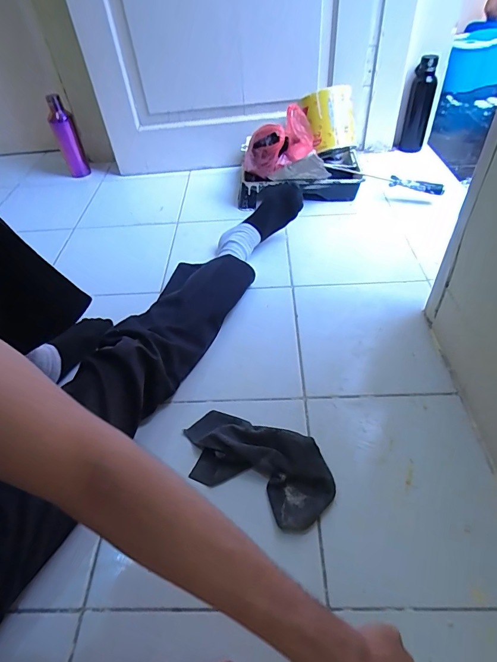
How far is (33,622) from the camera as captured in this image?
1.544ft

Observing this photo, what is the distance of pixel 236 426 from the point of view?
2.005 ft

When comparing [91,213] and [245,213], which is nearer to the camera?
[245,213]

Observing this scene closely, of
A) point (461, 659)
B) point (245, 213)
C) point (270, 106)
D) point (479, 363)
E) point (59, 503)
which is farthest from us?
point (270, 106)

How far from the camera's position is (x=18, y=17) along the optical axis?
3.728 ft

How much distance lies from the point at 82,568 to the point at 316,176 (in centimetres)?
97.7

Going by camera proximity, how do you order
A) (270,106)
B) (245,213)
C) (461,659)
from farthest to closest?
(270,106), (245,213), (461,659)

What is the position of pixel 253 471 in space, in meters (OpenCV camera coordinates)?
(0.007, 0.206, 0.569)

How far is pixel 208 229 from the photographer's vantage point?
3.438ft

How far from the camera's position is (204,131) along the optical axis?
1.23 m

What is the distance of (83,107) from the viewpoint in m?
1.24

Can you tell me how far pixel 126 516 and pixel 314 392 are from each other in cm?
43.3

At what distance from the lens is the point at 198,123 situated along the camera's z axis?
1.22 metres

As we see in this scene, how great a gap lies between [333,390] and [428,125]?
4.012 ft

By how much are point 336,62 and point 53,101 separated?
87.3cm

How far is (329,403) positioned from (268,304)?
267 millimetres

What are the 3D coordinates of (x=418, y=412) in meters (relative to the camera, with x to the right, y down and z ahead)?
(0.281, 0.135, 0.641)

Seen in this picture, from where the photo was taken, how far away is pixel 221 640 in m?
0.45

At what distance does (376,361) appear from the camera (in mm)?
713

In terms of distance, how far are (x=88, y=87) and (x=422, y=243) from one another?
1.11 meters

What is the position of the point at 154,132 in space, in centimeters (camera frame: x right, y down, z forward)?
(-29.8, -63.2, 123.5)

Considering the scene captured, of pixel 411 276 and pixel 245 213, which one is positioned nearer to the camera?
pixel 411 276

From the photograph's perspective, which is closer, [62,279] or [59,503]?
[59,503]
